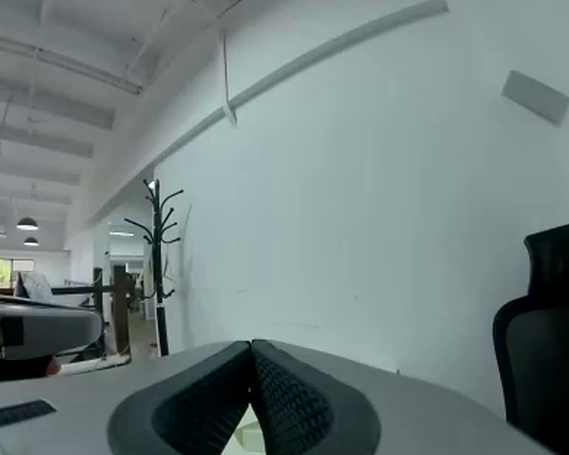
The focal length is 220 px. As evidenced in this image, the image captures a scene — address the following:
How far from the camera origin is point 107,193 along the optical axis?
2.587 meters

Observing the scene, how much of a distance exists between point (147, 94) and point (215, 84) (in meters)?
1.530

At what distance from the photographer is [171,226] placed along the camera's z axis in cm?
146.7

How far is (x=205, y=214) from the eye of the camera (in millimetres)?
1335

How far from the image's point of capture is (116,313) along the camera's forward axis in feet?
7.320

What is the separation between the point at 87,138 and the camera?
10.522 ft

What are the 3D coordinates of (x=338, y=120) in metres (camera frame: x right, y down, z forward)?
(0.245, -0.464, 0.924)

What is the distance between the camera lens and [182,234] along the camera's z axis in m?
1.460

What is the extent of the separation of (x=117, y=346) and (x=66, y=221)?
15.074ft

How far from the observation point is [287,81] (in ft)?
3.584

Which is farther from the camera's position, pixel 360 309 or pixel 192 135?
pixel 192 135

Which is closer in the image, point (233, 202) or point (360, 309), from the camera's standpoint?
point (360, 309)

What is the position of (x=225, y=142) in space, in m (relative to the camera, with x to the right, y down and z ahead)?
(-0.353, -0.532, 1.296)

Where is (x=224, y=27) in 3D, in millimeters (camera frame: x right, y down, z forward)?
(-422, -1638, 1399)

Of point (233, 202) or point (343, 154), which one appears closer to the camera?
point (343, 154)

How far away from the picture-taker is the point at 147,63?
2019mm

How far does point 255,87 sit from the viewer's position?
1.158 m

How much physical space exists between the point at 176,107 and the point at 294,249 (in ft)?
5.361

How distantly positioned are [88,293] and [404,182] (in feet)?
10.342

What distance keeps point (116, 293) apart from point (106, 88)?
2.926 meters

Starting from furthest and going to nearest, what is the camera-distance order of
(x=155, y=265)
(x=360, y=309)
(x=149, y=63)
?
(x=149, y=63), (x=155, y=265), (x=360, y=309)

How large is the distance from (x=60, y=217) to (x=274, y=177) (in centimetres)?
654.5

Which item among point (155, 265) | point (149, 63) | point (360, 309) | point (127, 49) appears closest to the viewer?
point (360, 309)
